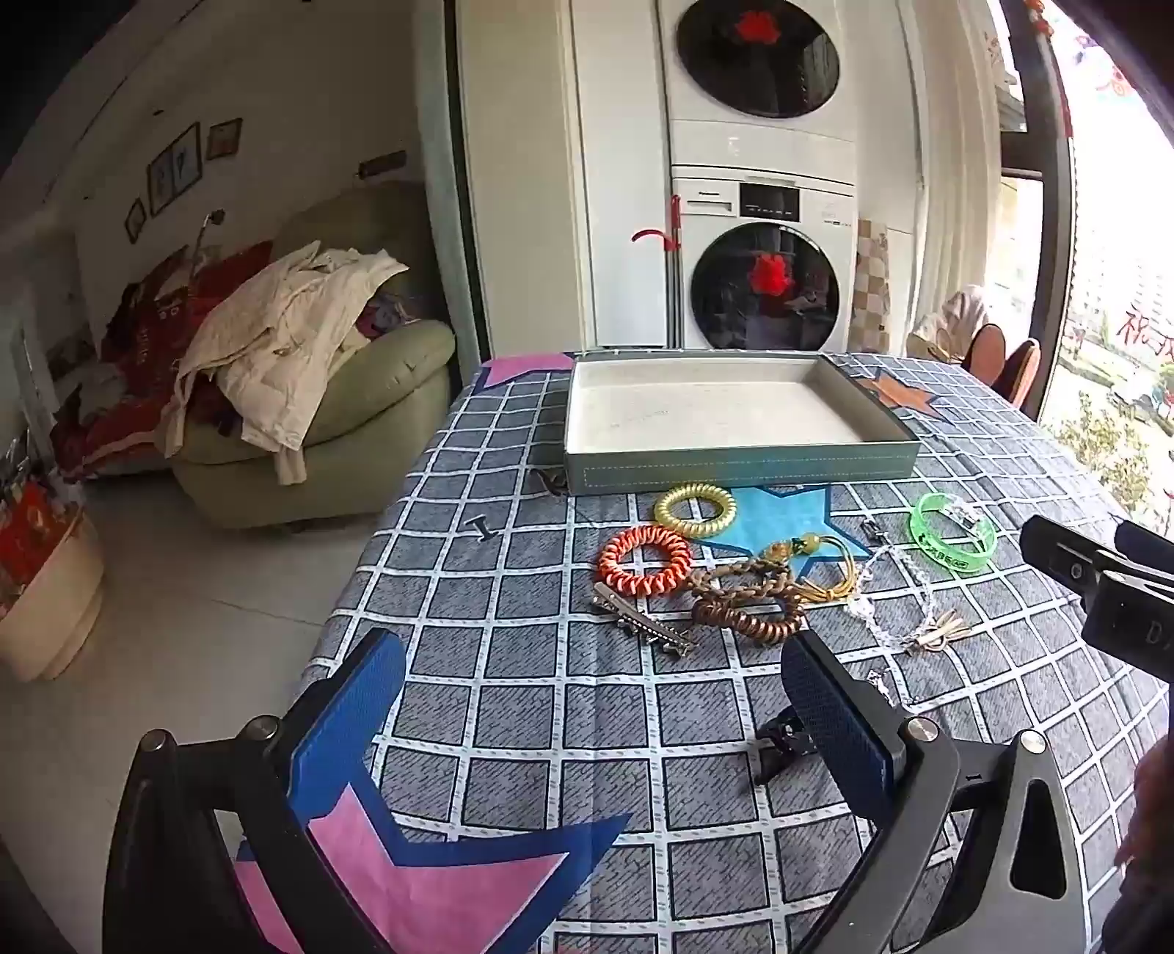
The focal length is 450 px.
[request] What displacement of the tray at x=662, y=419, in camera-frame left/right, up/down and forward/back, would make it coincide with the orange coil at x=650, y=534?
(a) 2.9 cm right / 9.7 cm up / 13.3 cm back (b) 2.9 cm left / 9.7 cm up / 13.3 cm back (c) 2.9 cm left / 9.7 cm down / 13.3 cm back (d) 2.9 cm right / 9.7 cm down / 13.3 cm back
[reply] c
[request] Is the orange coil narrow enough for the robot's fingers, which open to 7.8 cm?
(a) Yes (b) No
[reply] a
